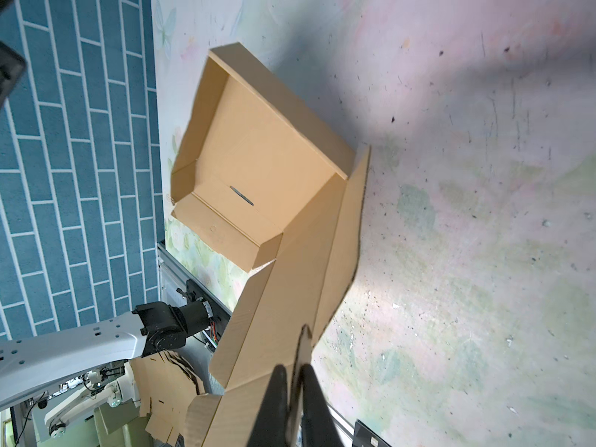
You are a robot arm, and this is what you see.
What's the distance from my viewpoint to the spot at column 463, row 337? I need it in millimeters.
=> 227 mm.
What's the distance from my viewpoint to the spot at column 162, row 406? I need it in millimeters.
=> 855 mm.
What's the distance from my viewpoint to the spot at column 464, row 276? I need it in millimeters.
=> 221 mm.
What's the distance from my viewpoint to the spot at column 216, row 165? I need it in millimeters.
=> 338 mm.
